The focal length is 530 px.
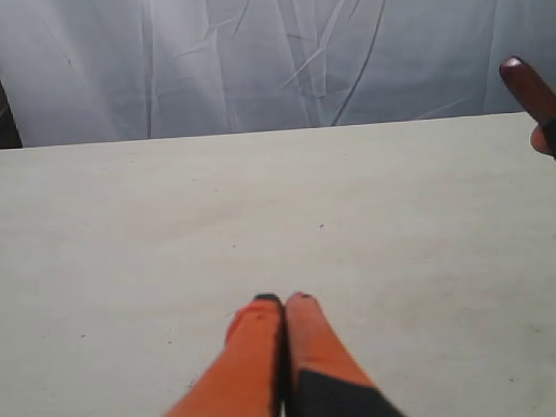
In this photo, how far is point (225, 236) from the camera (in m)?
0.507

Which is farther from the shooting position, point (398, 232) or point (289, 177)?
point (289, 177)

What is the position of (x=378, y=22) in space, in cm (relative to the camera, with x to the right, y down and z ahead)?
(14.0, -26.0, 73.3)

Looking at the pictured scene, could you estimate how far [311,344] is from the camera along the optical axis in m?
0.095

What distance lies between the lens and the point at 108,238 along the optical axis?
516 mm

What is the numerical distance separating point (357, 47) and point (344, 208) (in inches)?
12.55

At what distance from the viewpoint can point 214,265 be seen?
0.469 metres

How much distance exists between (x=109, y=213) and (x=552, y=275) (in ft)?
1.365

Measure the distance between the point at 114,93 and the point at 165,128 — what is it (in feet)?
0.292

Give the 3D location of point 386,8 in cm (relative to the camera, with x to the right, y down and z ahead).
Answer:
(14.9, -27.6, 72.4)

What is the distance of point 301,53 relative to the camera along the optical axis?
75.1cm

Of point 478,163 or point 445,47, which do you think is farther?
point 445,47

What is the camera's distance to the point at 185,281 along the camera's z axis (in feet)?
1.486

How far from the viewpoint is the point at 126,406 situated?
35.1 cm

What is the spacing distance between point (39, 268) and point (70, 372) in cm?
14.0

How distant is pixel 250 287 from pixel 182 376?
0.098m

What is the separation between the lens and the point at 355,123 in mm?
785

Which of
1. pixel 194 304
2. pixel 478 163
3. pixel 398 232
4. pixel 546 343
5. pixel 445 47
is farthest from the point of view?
pixel 445 47

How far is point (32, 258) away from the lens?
0.498 meters

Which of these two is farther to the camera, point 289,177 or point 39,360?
point 289,177

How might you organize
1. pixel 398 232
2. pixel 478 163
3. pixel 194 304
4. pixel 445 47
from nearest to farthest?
pixel 194 304 < pixel 398 232 < pixel 478 163 < pixel 445 47

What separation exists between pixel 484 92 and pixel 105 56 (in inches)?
21.92

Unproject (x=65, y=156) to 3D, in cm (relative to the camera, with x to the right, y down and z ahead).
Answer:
(-27.2, -6.6, 68.0)
